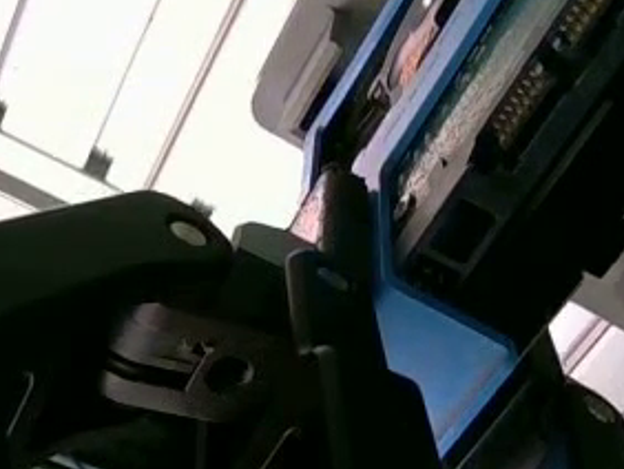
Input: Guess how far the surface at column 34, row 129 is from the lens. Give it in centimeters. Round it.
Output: Roughly 32 cm.
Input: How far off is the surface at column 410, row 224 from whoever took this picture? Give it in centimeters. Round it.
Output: The camera is 14 cm from the surface at column 410, row 224.
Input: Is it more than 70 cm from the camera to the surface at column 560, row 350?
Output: Nope
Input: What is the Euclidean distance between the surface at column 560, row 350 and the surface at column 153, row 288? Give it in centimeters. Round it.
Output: Close to 27 cm.
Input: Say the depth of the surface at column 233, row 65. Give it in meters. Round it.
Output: Somewhere near 0.31 m.
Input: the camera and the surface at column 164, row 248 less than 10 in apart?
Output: Yep
